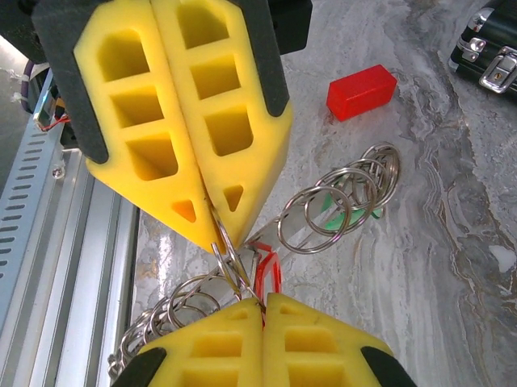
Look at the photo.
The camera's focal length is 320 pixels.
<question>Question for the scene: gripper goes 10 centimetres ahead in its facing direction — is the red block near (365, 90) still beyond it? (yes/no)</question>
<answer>yes</answer>
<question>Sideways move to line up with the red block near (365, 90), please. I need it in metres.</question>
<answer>0.101 to the right</answer>
